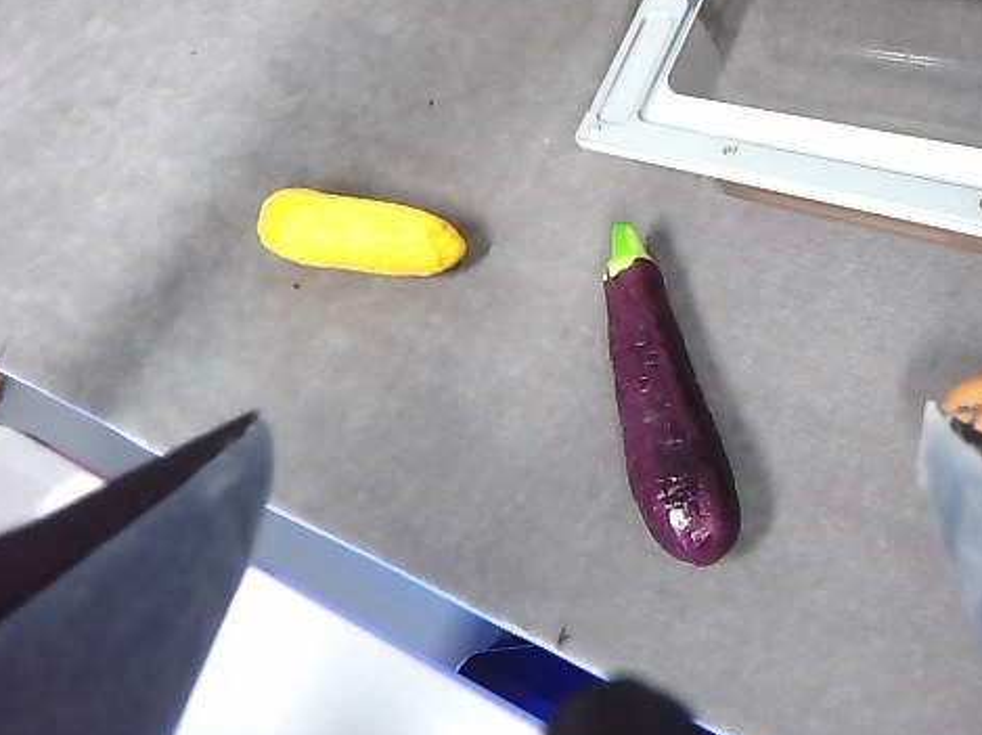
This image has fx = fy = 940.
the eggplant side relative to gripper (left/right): Right.
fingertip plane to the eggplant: 26 centimetres.
